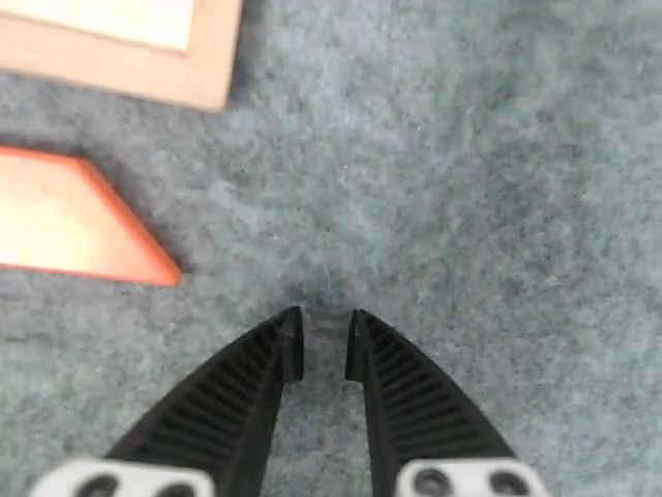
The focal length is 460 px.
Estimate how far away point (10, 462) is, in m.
0.117
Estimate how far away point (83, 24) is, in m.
0.103
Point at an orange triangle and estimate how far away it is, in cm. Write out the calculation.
Pixel: (65, 222)
Endpoints: (82, 274), (95, 170)
Size in pixels = sqrt((95 - 82)^2 + (274 - 170)^2) = 105 px
True size ≈ 2.3 cm
Distance from the camera = focal length * true size / size in pixels = 460 * 2.3 / 105 = 10.1 cm
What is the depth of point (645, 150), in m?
0.131
